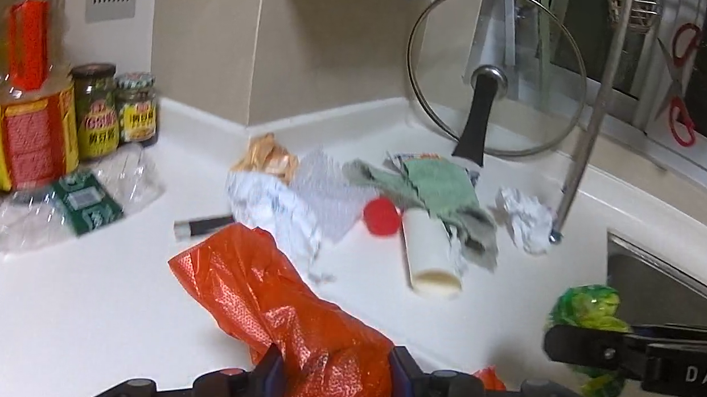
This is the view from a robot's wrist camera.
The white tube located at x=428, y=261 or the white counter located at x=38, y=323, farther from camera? The white tube sits farther back.
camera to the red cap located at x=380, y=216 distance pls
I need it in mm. Somewhere near 438 mm.
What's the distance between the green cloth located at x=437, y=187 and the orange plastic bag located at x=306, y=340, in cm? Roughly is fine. 34 cm
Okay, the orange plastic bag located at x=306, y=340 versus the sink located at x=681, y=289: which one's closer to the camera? the orange plastic bag
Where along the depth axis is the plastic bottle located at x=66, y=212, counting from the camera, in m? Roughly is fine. Looks like 0.35 m.
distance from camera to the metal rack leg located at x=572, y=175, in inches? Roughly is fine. Around 19 in.
